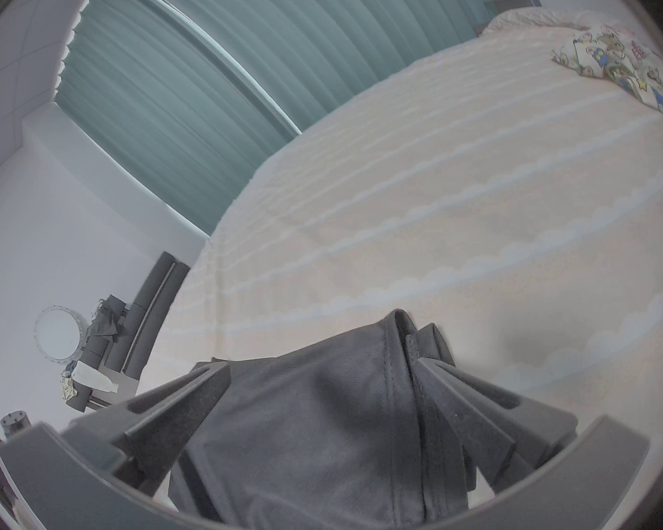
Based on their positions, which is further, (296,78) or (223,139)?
(223,139)

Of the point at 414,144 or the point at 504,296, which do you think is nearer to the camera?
the point at 504,296

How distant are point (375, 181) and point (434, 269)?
6.48 inches

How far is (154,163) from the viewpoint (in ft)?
4.493

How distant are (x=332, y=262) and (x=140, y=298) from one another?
2044 millimetres

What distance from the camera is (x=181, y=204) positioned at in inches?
68.77

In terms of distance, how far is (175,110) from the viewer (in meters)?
1.064

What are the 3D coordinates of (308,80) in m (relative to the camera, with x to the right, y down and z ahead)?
(-0.130, -1.177, 1.009)

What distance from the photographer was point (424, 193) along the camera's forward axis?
0.193 m

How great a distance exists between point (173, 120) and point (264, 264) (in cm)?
182.5

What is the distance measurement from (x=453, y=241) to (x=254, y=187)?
86.0cm

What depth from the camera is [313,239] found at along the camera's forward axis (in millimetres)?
266

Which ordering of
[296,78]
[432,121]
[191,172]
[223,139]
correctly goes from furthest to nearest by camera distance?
[191,172], [223,139], [296,78], [432,121]

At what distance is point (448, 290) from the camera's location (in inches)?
5.01

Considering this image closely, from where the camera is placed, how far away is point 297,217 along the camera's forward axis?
33.7 cm

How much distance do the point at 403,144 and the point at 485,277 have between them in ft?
0.823

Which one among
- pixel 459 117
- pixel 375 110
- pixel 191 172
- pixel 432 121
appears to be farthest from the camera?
pixel 191 172

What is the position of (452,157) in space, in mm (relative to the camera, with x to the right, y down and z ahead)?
(139, -120, 196)

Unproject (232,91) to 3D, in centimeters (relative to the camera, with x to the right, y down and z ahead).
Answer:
(-66.4, -120.4, 103.3)

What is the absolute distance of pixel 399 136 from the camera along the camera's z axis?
300 mm

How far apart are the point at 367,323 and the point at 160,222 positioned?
92.21 inches

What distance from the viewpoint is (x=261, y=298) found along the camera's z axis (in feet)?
0.844
